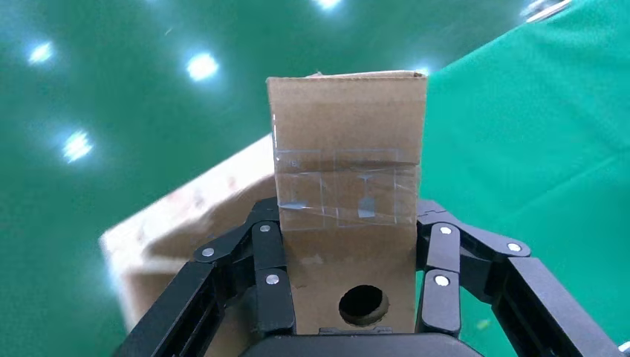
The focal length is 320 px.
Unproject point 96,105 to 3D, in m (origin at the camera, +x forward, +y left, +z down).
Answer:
(0.714, 0.487, -0.172)

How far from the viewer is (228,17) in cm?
72.3

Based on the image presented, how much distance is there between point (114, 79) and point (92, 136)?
13.8 centimetres

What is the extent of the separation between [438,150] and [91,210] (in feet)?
2.364

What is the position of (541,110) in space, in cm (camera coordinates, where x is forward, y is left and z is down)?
(61.9, -43.7, -13.9)

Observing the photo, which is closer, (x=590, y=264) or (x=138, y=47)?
(x=590, y=264)

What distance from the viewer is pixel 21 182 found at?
0.698 m

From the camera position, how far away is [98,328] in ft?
2.074

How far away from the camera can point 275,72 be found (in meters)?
0.691

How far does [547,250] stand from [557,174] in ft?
0.465

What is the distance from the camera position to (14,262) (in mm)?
668

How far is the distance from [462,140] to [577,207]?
0.764ft

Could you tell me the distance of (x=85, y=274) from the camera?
25.66 inches

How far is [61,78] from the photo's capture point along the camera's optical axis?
0.736 m

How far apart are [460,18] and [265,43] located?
0.423 m

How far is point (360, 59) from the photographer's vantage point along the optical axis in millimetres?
678

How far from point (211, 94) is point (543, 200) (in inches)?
27.08

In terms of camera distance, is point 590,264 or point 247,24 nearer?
point 590,264

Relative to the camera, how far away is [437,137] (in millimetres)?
632

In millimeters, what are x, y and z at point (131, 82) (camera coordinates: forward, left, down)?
(716, 411, -224)
